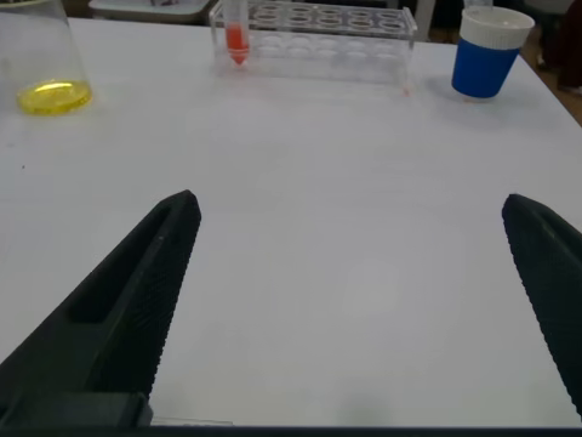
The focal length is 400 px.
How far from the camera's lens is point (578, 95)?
2.09 m

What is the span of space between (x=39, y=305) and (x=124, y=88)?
30.8cm

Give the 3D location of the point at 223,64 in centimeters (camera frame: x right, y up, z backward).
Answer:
(-8.7, 20.2, -52.7)

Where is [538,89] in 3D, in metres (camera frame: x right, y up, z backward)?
(0.329, 0.172, -0.496)

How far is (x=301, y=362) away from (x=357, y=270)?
0.267ft

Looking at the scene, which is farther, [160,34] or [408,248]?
[160,34]

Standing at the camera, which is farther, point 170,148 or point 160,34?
point 160,34

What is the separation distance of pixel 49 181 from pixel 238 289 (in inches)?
8.24

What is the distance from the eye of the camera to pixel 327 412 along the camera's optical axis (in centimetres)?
21.5

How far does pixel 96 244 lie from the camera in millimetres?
304

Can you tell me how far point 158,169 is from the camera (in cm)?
37.2

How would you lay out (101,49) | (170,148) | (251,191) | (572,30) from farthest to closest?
1. (572,30)
2. (101,49)
3. (170,148)
4. (251,191)

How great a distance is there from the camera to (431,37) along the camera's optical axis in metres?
2.69

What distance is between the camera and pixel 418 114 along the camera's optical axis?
44.7 centimetres

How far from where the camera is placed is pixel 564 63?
2140 mm

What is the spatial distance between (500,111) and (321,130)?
224mm

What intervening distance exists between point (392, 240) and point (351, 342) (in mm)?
96

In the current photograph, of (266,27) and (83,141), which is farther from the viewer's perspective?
(266,27)

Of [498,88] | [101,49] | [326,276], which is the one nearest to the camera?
[326,276]

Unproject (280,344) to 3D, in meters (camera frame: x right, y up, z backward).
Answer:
(-0.006, -0.078, -0.244)

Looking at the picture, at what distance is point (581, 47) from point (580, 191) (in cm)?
220.5

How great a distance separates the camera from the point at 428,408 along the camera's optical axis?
0.21 m

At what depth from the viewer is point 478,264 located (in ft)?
0.94
